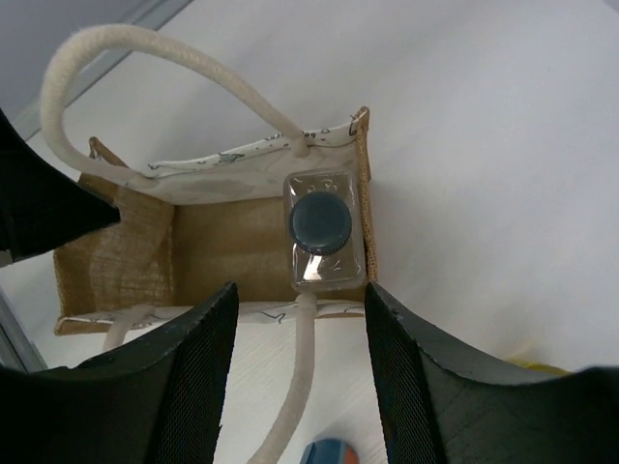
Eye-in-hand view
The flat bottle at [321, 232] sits 20.7 cm from the camera.
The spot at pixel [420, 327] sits 9.9 cm from the camera.
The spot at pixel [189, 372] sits 8.5 cm from the camera.
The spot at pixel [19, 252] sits 21.7 cm from the camera.
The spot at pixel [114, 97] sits 45.0 cm from the camera.
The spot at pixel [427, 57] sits 40.3 cm from the camera.
